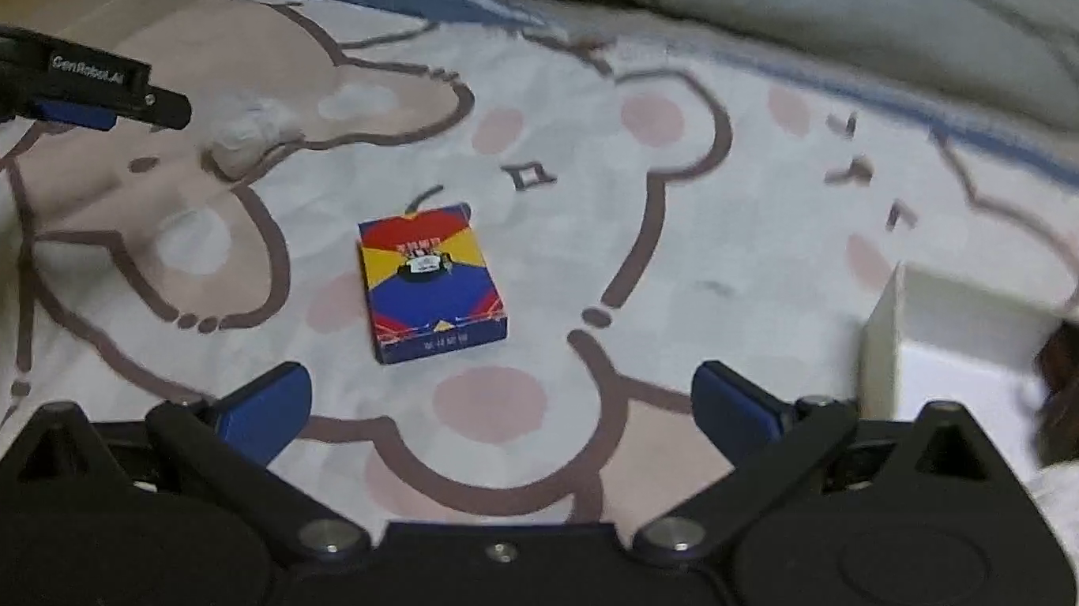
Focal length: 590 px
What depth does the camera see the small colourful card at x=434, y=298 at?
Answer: Around 27.2 centimetres.
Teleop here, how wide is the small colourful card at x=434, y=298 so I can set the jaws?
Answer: Around 5.9 centimetres.
